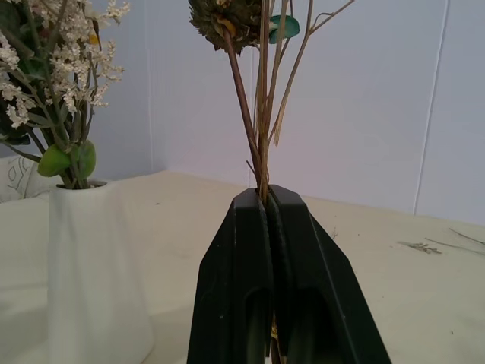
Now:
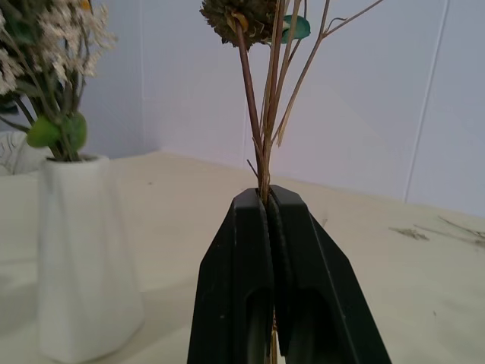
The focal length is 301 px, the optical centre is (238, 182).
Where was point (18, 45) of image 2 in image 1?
[30, 81]
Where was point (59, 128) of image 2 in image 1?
[69, 157]
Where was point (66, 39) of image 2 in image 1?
[75, 73]
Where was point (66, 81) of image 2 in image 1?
[75, 111]
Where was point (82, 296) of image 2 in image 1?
[91, 322]
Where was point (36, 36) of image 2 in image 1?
[48, 71]
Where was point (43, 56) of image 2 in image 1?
[54, 89]
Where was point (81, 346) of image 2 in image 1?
out of view
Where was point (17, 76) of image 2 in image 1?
[29, 109]
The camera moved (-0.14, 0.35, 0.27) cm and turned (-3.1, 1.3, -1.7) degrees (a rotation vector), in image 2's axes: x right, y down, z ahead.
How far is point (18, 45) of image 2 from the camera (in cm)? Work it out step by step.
Same point in image 1: (30, 81)
Lens distortion: small
Corrected for the turn = (30, 81) rotated by (3.1, -1.3, 1.7) degrees = (19, 54)
Parallax in y = 54 - 45 = 9 px, too small to triangulate
Depth by eye: about 15.2 cm
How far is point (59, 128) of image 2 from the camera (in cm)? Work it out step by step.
Same point in image 1: (69, 157)
Lens distortion: small
Corrected for the turn = (69, 157) rotated by (3.1, -1.3, 1.7) degrees = (60, 135)
Parallax in y = 135 - 128 = 7 px, too small to triangulate
Depth by eye: about 18.3 cm
